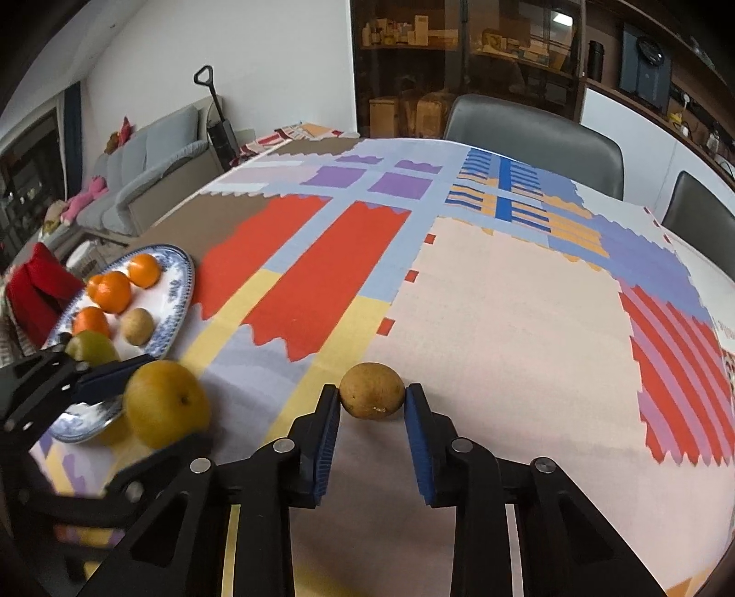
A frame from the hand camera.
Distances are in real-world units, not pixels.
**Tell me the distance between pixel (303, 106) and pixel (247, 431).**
Close to 168 centimetres.

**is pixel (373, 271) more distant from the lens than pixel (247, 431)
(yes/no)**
Yes.

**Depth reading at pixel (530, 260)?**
Roughly 21 centimetres.

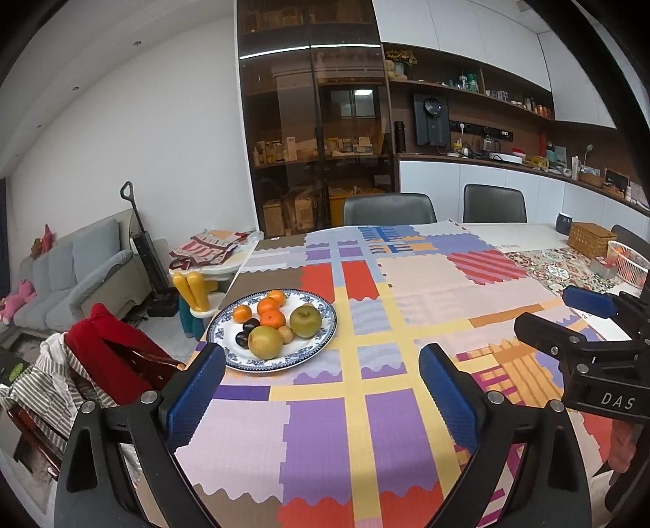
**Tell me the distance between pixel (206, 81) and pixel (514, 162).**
Close to 217 centimetres.

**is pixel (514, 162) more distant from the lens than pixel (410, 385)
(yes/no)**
Yes.

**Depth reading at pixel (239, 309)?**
Roughly 41 centimetres.

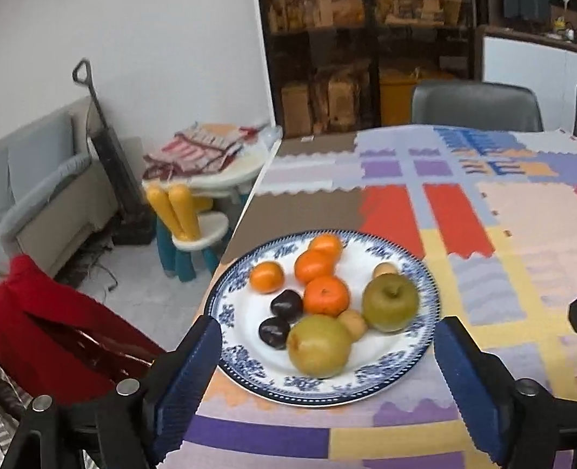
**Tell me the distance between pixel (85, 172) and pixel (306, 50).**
Close to 137 centimetres.

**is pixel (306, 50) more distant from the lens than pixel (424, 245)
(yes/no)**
Yes.

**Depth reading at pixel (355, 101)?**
Roughly 131 centimetres.

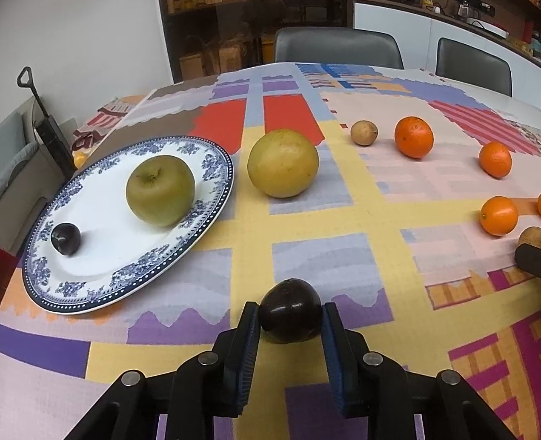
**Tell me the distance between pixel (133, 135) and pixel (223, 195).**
Close to 26 centimetres.

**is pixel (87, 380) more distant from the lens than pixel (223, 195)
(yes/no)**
No.

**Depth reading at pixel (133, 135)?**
Roughly 34 centimetres.

